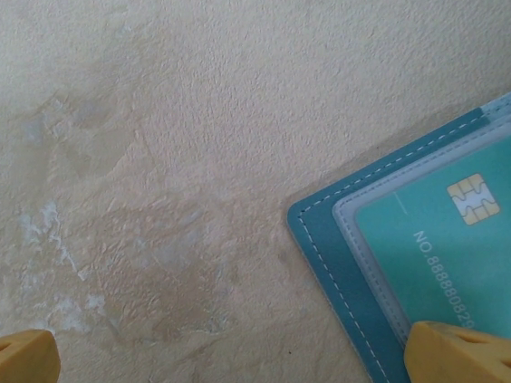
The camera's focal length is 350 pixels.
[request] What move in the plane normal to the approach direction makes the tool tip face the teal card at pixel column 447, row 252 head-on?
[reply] 0.06 metres to the right and 0.02 metres up in the tool frame.
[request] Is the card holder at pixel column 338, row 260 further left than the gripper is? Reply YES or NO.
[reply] NO.
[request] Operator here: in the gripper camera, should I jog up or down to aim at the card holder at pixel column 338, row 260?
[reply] Direction: up.
